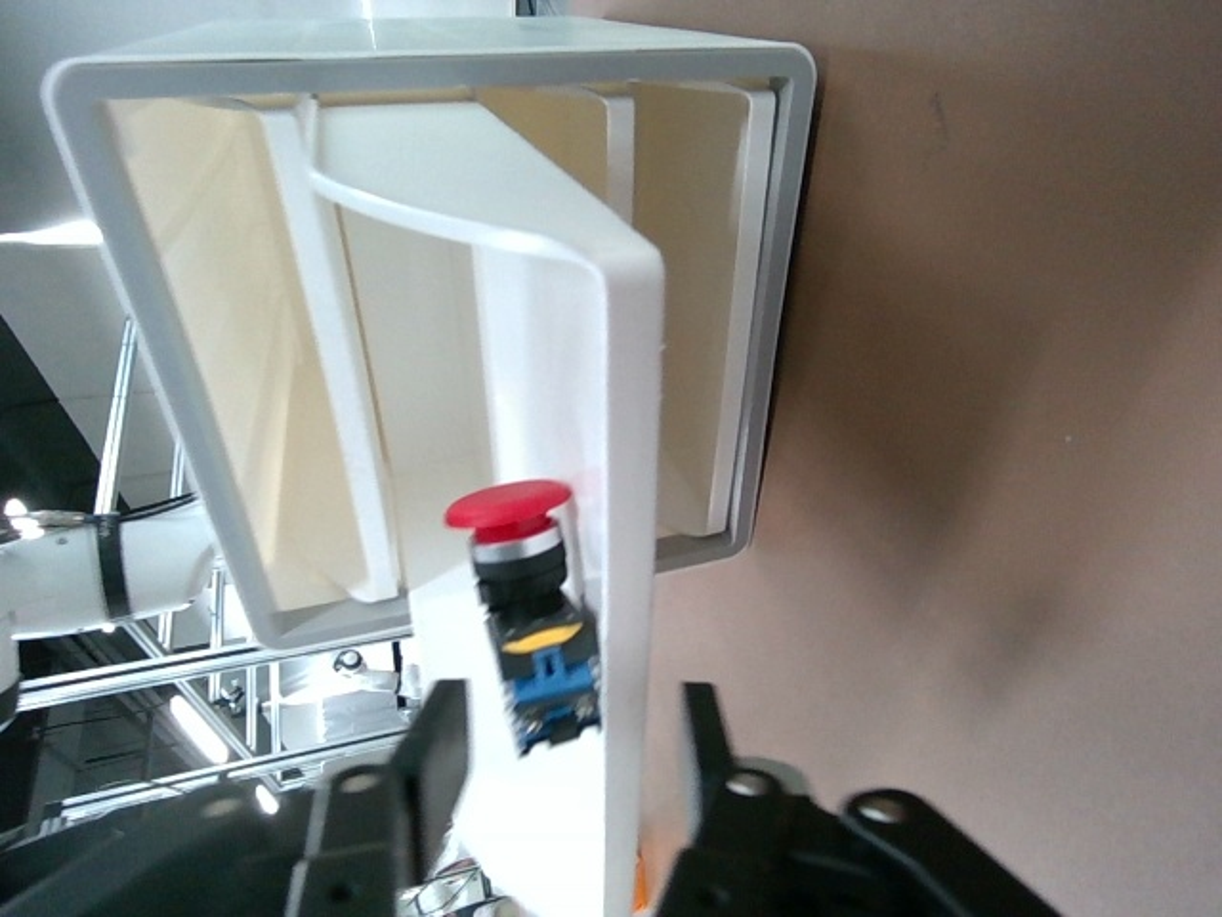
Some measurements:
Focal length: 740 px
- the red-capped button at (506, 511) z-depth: 214 millimeters
